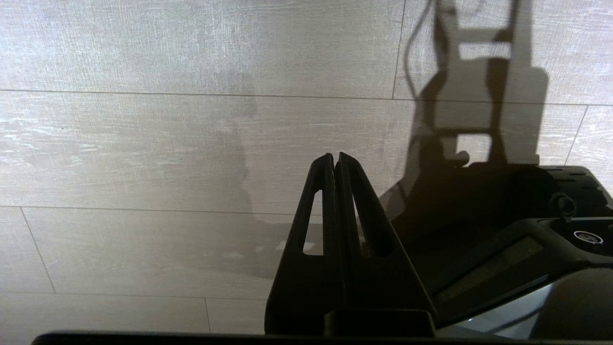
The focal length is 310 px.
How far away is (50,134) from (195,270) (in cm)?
32.1

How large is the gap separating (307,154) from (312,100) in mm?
82

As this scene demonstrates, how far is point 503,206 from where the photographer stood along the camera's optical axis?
0.51 metres

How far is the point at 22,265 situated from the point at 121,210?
0.26 m

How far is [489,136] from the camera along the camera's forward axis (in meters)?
0.47

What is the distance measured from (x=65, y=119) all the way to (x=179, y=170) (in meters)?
0.18

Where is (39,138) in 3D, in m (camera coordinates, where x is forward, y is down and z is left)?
(0.482, -0.056, 0.418)

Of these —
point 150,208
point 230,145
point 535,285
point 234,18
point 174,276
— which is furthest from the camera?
point 174,276

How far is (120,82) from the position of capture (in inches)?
17.42

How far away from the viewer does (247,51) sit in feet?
1.39

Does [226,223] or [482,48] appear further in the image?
[226,223]

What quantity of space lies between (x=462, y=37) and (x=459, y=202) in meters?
0.25

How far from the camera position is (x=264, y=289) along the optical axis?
593 mm

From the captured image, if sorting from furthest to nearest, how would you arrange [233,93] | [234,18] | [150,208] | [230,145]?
[150,208] → [230,145] → [233,93] → [234,18]

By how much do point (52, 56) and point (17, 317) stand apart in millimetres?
582

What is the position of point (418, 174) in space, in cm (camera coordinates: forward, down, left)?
(49.2, -0.1, -17.4)

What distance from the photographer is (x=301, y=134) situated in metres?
0.47

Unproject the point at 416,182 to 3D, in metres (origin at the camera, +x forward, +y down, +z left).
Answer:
(0.497, 0.012, -0.174)

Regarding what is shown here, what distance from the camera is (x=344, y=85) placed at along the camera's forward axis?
440 mm

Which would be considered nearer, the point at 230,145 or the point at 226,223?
the point at 230,145

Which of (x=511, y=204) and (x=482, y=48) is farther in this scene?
(x=511, y=204)

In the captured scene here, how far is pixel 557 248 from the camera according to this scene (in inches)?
11.12

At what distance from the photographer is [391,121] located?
0.46 metres
